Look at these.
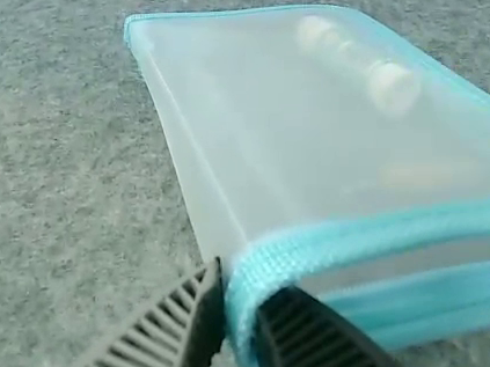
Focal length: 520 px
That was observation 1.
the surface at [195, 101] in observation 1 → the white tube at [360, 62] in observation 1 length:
8.0 cm.
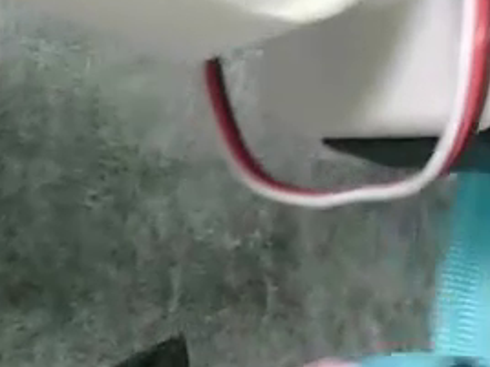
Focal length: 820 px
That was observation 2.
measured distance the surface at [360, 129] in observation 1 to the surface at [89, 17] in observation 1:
17.2 cm.
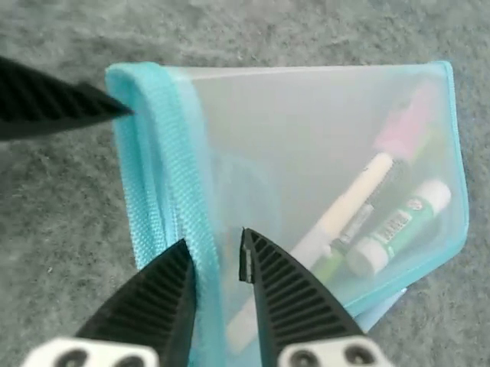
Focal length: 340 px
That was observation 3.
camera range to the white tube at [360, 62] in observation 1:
24.6 cm.
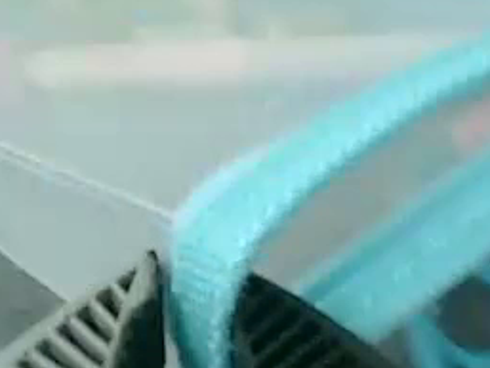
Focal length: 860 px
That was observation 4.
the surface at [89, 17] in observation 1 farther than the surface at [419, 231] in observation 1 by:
18.3 cm.
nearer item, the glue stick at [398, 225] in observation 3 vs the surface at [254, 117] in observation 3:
The surface at [254, 117] in observation 3.
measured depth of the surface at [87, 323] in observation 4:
11.5 cm.
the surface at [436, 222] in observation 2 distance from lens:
27.0 cm.
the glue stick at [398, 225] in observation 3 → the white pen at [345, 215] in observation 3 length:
3.9 cm.
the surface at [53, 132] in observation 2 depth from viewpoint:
24.3 cm.
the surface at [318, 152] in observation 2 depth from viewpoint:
26.5 cm.
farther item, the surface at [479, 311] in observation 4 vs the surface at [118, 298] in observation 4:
The surface at [479, 311] in observation 4.
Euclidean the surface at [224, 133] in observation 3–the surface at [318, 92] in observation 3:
6.5 cm.
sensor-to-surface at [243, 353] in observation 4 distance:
10.7 cm.
